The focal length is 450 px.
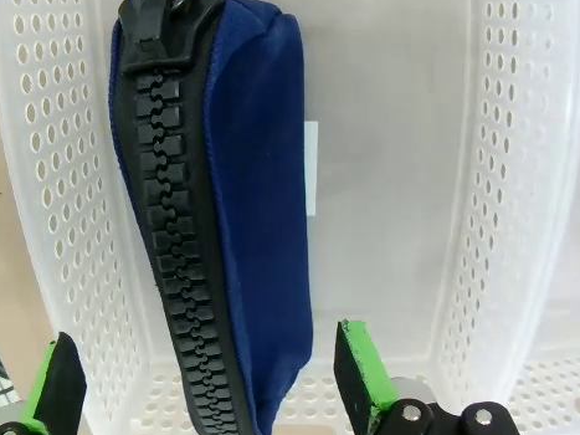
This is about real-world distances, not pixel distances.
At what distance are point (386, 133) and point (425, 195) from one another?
3.6 cm

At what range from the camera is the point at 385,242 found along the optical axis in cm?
22.8

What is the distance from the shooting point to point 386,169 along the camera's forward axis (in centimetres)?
21.2

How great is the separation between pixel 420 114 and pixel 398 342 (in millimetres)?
128

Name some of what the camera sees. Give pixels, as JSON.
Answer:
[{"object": "navy pouch", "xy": [216, 210]}]

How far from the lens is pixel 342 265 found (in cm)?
23.7

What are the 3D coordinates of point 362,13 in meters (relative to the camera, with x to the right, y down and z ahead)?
(0.033, -0.088, 0.182)

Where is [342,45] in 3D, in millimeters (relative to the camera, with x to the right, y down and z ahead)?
(24, -76, 190)

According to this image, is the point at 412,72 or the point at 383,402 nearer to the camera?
the point at 383,402

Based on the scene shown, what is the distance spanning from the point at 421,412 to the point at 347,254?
14.2 cm

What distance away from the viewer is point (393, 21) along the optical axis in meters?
0.182

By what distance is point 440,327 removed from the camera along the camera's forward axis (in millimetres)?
238

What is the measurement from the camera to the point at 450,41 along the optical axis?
0.596ft

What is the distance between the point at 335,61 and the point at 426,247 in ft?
0.334

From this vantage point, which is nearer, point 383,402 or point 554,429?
point 383,402

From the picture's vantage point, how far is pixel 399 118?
0.659 ft

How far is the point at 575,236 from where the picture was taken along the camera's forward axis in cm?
20.9
